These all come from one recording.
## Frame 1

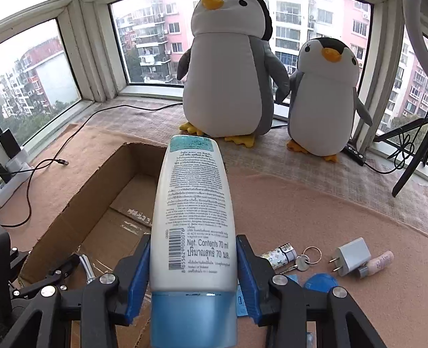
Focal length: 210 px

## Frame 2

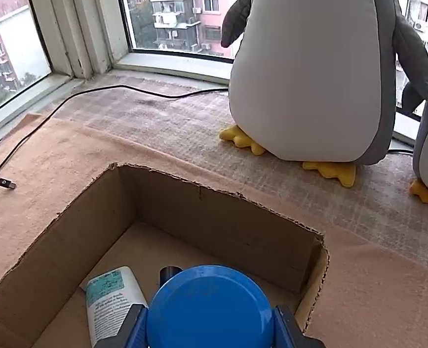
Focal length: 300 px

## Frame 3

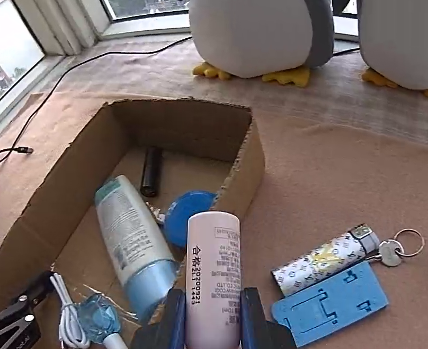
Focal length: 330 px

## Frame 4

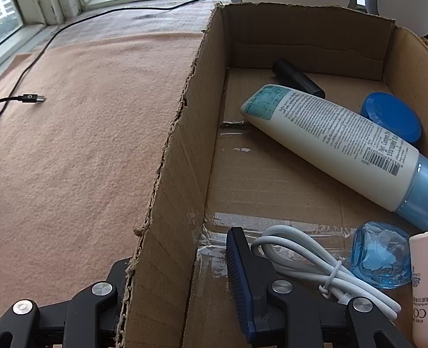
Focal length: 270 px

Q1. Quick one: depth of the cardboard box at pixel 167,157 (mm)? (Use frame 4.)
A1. 92

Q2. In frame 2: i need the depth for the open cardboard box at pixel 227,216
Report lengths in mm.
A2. 197

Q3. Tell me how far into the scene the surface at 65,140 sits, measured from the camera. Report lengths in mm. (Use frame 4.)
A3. 192

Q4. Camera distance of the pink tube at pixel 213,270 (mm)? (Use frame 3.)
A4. 116

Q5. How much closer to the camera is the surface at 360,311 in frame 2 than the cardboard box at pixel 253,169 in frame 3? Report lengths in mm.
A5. 65

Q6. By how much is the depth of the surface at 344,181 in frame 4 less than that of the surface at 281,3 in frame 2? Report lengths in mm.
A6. 94

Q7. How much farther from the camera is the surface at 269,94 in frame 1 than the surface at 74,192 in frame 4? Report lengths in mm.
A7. 181

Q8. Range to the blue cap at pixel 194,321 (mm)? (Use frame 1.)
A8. 75

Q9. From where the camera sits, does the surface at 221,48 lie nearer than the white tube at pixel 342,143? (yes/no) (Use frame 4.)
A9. No.

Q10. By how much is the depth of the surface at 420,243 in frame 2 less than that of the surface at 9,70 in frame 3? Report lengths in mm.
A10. 324

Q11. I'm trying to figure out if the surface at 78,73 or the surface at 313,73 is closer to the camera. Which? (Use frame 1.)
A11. surface at 313,73

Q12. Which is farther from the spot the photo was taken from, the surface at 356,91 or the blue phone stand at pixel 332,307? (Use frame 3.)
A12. surface at 356,91

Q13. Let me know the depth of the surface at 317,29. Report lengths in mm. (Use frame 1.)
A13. 294

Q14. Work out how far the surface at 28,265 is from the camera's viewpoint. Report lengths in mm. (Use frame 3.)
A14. 260

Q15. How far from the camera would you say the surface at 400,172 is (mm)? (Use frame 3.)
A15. 254

